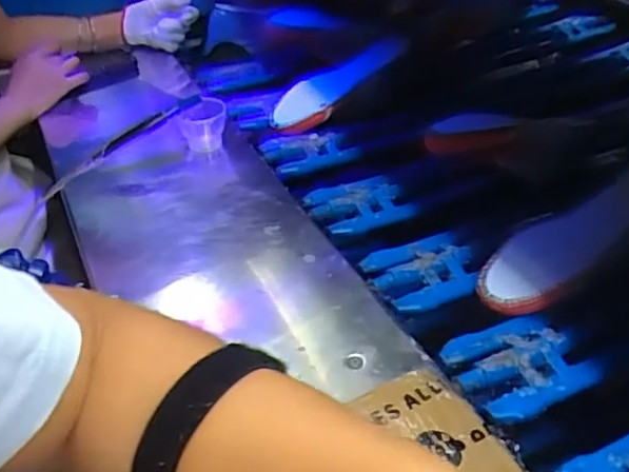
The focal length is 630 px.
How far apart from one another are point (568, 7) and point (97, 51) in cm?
88.6

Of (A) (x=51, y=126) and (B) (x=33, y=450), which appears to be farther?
(A) (x=51, y=126)

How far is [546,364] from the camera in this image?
1.875 feet

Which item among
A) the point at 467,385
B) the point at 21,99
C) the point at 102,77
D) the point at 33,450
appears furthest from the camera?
the point at 102,77

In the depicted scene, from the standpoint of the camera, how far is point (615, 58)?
110.2 cm

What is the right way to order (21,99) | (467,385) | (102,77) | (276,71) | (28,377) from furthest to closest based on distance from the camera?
(276,71), (102,77), (21,99), (467,385), (28,377)

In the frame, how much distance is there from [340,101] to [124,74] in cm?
36.0

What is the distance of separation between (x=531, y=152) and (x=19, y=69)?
2.245ft

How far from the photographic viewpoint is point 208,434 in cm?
25.9

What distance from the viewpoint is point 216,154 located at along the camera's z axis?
0.818m

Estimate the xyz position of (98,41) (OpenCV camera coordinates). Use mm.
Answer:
(-344, -310, 990)

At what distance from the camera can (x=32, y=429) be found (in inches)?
9.79

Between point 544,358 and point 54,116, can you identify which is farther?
point 54,116

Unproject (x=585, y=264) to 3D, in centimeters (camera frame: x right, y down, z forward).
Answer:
(25.6, 2.7, 60.7)

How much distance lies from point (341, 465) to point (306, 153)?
62.3 cm

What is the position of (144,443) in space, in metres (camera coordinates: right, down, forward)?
(-0.072, 0.088, 0.265)

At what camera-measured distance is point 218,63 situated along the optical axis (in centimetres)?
105.1

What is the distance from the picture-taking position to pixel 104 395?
267 mm

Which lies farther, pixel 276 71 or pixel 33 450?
pixel 276 71

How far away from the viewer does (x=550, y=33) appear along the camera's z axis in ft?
3.909

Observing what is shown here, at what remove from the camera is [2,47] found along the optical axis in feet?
3.193

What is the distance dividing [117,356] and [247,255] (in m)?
0.380

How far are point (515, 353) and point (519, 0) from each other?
2.951ft
